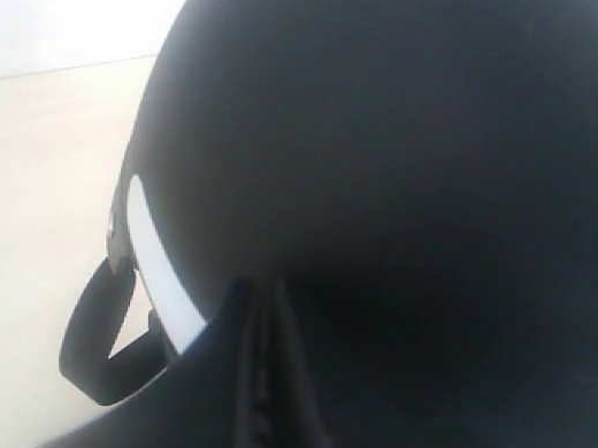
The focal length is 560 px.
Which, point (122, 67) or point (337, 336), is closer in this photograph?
point (337, 336)

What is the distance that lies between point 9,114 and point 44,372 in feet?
0.881

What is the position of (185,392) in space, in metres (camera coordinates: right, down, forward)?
(-0.014, 0.021, 0.072)

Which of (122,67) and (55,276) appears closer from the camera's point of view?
(55,276)

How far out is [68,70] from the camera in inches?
23.69

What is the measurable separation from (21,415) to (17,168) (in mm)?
226

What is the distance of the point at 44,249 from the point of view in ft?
1.567

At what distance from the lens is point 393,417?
68mm

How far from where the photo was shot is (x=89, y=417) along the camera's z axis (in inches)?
16.41

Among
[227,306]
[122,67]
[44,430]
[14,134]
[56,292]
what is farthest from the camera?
[122,67]

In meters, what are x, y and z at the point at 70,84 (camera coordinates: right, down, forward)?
(-0.245, -0.150, 0.592)

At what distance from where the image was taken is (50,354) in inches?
17.03

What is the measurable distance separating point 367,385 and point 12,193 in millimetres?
500

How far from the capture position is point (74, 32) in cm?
56.8

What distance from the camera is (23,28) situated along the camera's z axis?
531 mm

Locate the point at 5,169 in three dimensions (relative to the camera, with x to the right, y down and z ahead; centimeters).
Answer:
(-27.0, -5.0, 51.0)

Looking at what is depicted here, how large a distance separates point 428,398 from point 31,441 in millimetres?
373

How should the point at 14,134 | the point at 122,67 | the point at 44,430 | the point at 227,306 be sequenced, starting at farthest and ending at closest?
the point at 122,67
the point at 14,134
the point at 44,430
the point at 227,306

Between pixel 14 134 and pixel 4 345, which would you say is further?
pixel 14 134

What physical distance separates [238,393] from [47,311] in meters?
0.426

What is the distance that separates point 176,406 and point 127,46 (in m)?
0.624

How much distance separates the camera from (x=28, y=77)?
580 mm

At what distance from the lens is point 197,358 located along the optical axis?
0.082m
